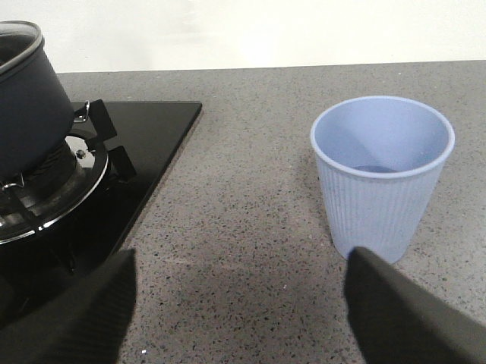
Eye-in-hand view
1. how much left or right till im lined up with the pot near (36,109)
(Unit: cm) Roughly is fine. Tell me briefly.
From here, 18 cm left.
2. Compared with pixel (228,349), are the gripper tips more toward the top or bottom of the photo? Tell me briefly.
The gripper tips are nearer the top of the photo than pixel (228,349).
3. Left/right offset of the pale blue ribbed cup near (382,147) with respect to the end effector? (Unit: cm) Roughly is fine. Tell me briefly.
10 cm right or so.
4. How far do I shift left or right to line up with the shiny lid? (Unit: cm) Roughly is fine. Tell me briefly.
Close to 20 cm left.
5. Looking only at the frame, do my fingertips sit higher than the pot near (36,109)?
No.
